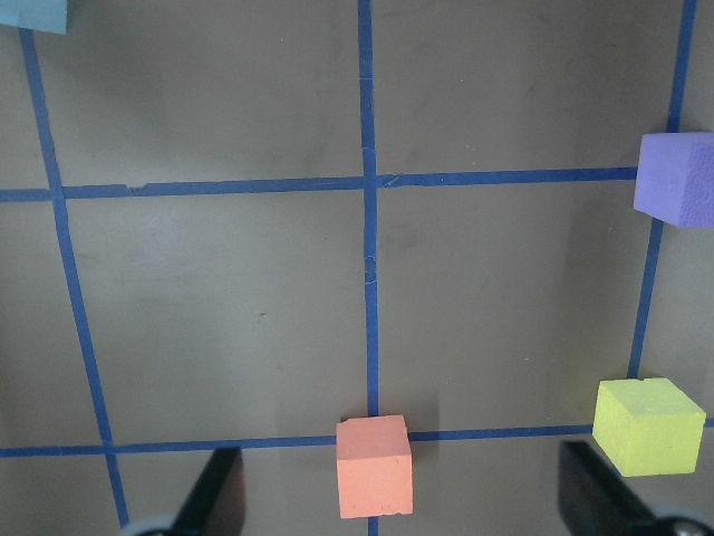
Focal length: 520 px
<question>What is the forward (approach-axis) distance from the jaw tips to the resting blue block at (38, 17) in millimeters? Leave out the unit.</question>
<answer>197</answer>
<question>Compared with the jaws, is the resting blue block at (38, 17) on the left or the right?</question>
<answer>left</answer>
